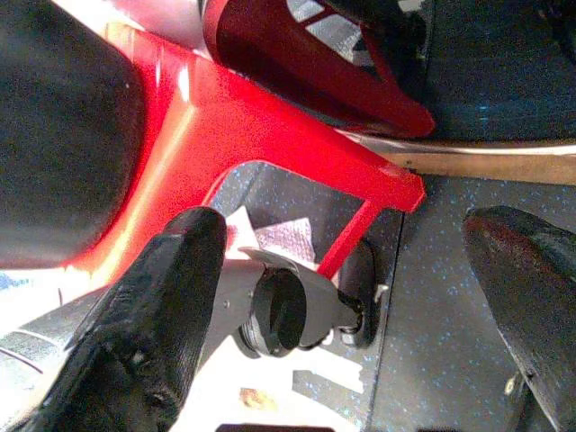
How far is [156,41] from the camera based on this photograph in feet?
1.015

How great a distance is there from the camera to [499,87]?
51.8cm

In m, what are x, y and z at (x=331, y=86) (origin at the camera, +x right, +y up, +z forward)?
(0.048, 0.137, 0.403)

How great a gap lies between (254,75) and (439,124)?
35.6 cm

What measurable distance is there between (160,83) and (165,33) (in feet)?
0.174

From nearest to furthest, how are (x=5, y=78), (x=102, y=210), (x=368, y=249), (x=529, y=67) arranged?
(x=5, y=78) < (x=102, y=210) < (x=529, y=67) < (x=368, y=249)

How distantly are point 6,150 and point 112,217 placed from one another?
0.292 feet

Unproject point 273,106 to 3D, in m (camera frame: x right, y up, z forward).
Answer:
(-0.013, 0.091, 0.321)

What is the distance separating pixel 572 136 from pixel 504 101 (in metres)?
0.097

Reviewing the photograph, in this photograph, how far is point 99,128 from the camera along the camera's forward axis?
272mm

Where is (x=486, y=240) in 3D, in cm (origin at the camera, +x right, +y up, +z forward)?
(4.9, -0.8, 9.0)

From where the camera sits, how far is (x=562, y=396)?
0.220 feet

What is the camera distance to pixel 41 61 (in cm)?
24.5

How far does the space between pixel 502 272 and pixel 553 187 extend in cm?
55.2

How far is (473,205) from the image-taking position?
0.564 metres

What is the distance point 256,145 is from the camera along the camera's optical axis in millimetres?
321

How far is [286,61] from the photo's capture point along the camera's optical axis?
1.131 feet

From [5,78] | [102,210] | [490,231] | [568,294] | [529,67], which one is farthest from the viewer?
[529,67]

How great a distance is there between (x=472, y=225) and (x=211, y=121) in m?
0.226

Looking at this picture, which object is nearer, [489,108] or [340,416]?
[489,108]

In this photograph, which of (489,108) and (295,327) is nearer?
(295,327)

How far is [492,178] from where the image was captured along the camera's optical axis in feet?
1.839
